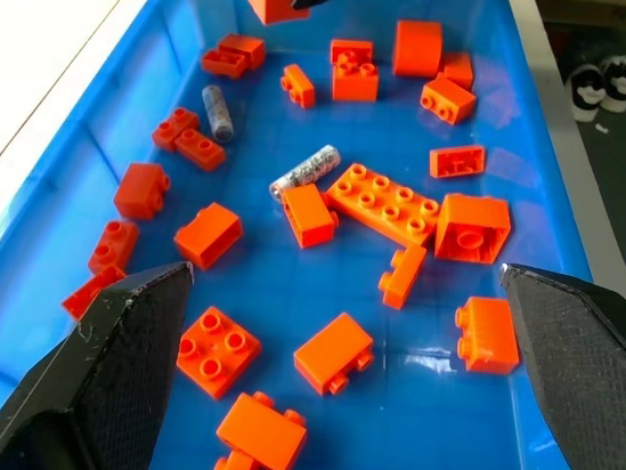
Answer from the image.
Prompt: How far away from the viewer does point 316,381 sit?
A) 8.9cm
B) 18.3cm
C) 4.4cm
D) 37.6cm
Response: B) 18.3cm

Prompt: I'm wondering how far point 587,353 is from point 343,395.
A) 13.4cm
B) 7.9cm
C) 4.6cm
Response: A) 13.4cm

Prompt: Distance of point 276,356 from camera < 10cm?
A) No
B) Yes
Response: A) No

Prompt: Could you estimate how far point 542,176 is from the camera?
A) 19.4cm
B) 9.6cm
C) 4.7cm
D) 39.5cm
Response: A) 19.4cm

Prompt: camera to point 587,353 distance pls
A) 7.0cm
B) 12.4cm
C) 22.0cm
D) 39.1cm
Response: A) 7.0cm

Prompt: the depth at point 343,395?
A) 19.0cm
B) 28.1cm
Response: A) 19.0cm

Prompt: Estimate the camera's range to point 390,459.
A) 29.5cm
B) 17.5cm
C) 6.2cm
D) 10.4cm
Response: B) 17.5cm

Prompt: What's the camera depth reading for point 625,274?
A) 22.9cm
B) 14.1cm
C) 5.3cm
D) 8.7cm
Response: A) 22.9cm

